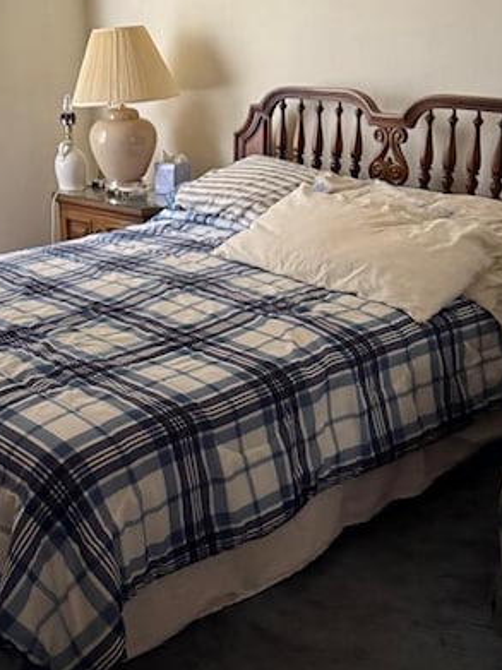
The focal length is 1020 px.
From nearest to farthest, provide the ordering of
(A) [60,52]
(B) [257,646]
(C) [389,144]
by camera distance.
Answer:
(B) [257,646] < (C) [389,144] < (A) [60,52]

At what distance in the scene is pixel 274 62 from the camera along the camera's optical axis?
162 inches

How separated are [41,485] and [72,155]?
2.67 m

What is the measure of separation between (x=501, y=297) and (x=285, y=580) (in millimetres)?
1079

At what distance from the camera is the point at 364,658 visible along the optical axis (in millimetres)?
2333

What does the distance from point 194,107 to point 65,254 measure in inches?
49.9

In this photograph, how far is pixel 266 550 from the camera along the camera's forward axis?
2530 millimetres

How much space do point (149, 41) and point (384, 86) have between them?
3.37 ft

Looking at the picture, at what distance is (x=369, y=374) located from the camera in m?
2.66

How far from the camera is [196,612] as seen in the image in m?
2.40

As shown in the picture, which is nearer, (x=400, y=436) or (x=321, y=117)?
(x=400, y=436)

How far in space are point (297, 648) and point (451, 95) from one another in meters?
2.04

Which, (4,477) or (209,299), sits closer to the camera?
(4,477)

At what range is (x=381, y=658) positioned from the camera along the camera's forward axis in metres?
2.34

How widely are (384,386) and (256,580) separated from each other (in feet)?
1.98

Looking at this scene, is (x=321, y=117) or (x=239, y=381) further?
(x=321, y=117)

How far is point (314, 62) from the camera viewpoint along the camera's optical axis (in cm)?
397

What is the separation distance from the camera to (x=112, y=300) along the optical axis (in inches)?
117

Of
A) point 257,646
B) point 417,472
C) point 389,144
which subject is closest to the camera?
point 257,646

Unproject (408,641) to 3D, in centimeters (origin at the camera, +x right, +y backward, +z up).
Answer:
(37, -239, -72)

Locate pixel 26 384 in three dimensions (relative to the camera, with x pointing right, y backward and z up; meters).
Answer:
(-0.53, -2.37, -0.12)

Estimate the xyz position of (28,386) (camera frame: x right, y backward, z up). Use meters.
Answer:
(-0.52, -2.36, -0.12)

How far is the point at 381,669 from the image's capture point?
7.55 feet
